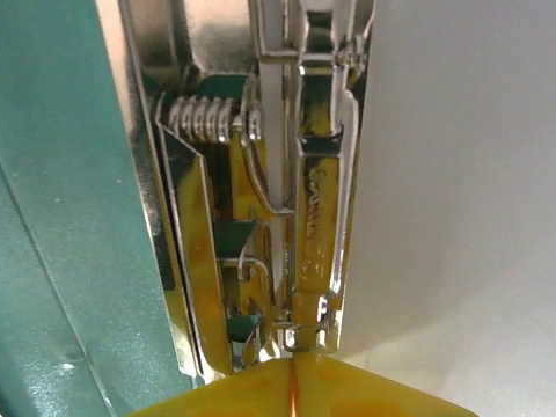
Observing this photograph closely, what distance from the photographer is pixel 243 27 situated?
57mm

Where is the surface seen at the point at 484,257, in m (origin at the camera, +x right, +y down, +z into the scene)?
(0.037, 0.009, 0.079)

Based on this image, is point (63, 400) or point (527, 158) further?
point (63, 400)

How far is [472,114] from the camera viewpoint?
6.3cm

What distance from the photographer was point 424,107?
6.2 centimetres

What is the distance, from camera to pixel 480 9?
5.5cm

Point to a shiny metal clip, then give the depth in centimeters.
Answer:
(306,158), 6.3 centimeters

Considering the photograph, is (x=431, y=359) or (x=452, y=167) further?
(x=431, y=359)

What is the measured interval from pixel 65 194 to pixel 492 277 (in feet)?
0.240

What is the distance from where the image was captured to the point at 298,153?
0.062 m

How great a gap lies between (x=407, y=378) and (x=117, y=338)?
0.061 meters

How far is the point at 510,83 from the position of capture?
2.38 inches

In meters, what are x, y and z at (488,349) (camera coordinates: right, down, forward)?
(0.044, 0.030, 0.094)

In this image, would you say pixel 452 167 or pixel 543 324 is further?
pixel 543 324

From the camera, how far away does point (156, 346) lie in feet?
0.280

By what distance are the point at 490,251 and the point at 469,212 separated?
10 millimetres

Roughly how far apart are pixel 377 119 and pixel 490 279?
41 mm

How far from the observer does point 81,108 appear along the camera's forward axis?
0.192 feet
